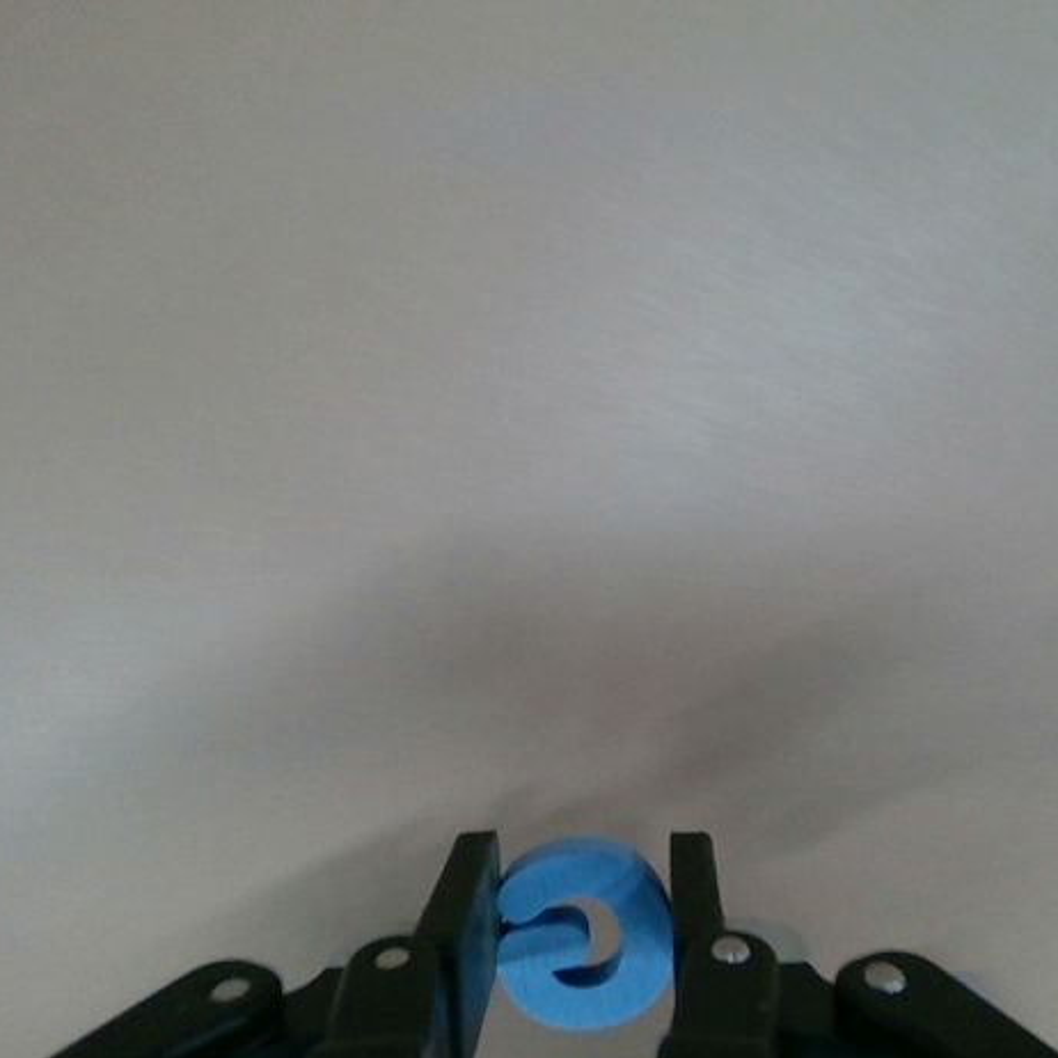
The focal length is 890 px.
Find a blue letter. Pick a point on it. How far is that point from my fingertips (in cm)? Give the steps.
Where the fingertips would meet: pixel (583, 875), depth ≈ 16.4 cm
Blue letter: pixel (582, 935), depth ≈ 14.4 cm
Ahead = object depth - fingertip depth = 14.4 - 16.4 = -2.0 cm
Right of the fingertips ≈ 0.1 cm
Down from the fingertips ≈ 0.3 cm
Total distance = √(ahead² + right² + down²) = √((-2.0)² + 0.1² + 0.3²) = 2.0 cm
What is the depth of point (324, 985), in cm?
12.0
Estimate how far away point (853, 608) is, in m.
0.186
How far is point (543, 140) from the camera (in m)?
0.180
